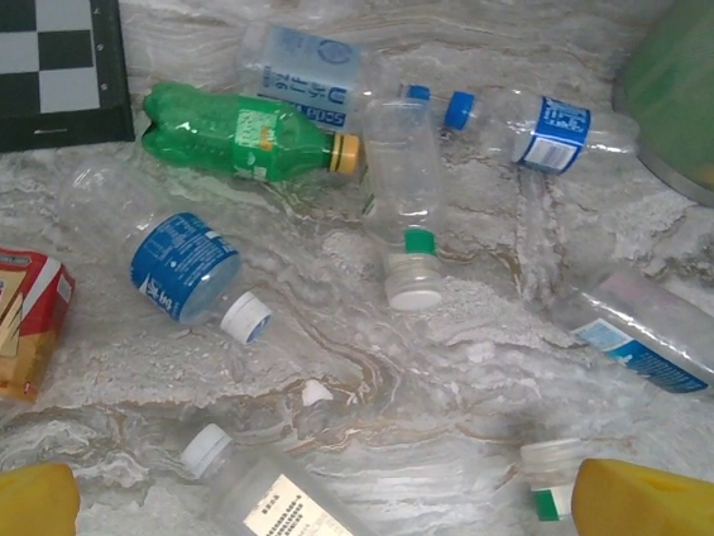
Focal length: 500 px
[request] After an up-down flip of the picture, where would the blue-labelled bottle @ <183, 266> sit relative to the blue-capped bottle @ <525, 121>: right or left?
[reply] Left.
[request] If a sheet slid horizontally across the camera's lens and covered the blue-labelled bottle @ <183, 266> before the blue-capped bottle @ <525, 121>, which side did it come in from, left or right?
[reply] Left.
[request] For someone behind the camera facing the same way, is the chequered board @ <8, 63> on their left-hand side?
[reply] Yes.
